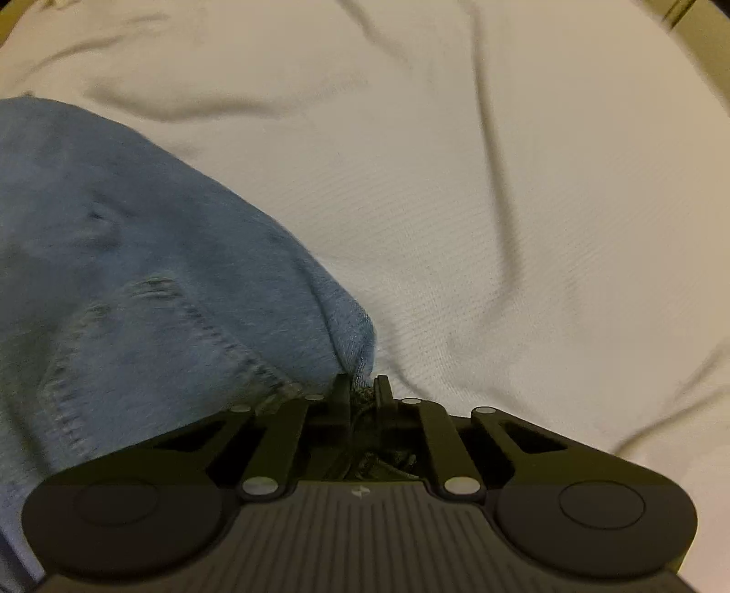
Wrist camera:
Input: How far does the camera sit from point [598, 396]? Tell me briefly.
Output: Point [598, 396] lies at roughly 7.9 inches from the camera.
Input: From this vantage point, how far off is point [317, 147]? Tell me briefly.
Output: The depth of point [317, 147] is 8.7 inches.
Input: Range to point [263, 135]? Tell me briefly.
Output: Relative to the camera, point [263, 135] sits at a depth of 8.7 inches.
